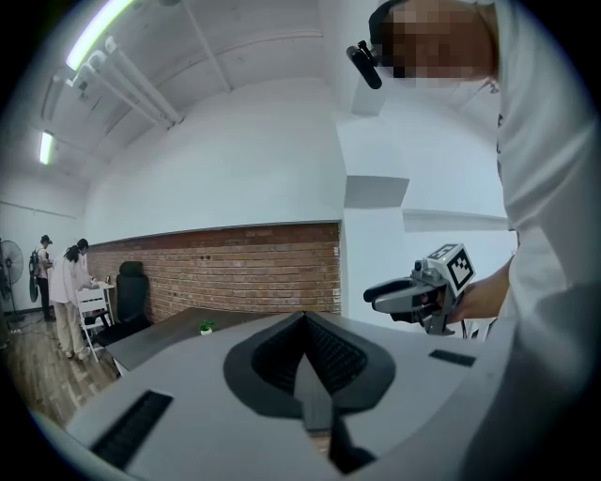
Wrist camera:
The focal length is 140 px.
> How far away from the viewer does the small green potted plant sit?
64cm
